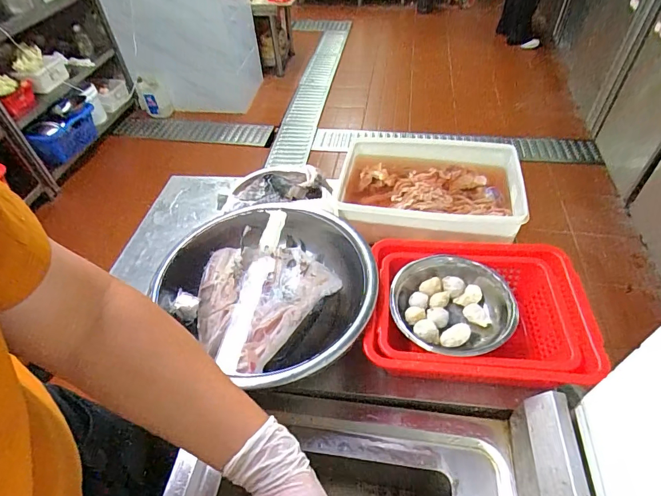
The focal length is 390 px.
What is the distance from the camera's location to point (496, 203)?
76.4cm

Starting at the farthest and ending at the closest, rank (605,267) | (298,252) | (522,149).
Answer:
(522,149)
(605,267)
(298,252)

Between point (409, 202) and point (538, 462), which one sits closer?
point (538, 462)

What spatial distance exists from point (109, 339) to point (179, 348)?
5.9 centimetres

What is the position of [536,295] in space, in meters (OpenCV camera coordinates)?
(0.322, 0.074, 0.618)

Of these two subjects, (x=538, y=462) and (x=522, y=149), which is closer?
(x=538, y=462)

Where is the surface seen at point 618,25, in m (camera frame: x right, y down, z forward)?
(1.387, -1.073, 1.899)

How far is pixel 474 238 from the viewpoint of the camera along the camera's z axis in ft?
2.357

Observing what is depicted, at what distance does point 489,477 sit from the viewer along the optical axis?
525 millimetres

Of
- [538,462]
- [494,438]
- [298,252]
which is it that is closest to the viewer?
[538,462]

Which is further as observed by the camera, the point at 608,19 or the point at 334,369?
the point at 608,19

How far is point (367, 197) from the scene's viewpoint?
81.3 centimetres

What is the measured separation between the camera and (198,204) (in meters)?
0.912

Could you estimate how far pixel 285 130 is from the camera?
263.7cm

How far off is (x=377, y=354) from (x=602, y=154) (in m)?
2.391

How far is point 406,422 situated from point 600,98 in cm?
239.4

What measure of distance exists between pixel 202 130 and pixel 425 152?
2.049 m

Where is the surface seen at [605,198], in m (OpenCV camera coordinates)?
(1.345, -0.245, 1.930)

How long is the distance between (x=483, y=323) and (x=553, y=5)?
2454 millimetres

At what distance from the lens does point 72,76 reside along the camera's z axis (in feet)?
7.659

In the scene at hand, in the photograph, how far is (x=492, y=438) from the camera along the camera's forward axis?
55.0 cm

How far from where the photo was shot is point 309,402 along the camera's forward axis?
0.597 meters

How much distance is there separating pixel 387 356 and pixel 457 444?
0.167 metres
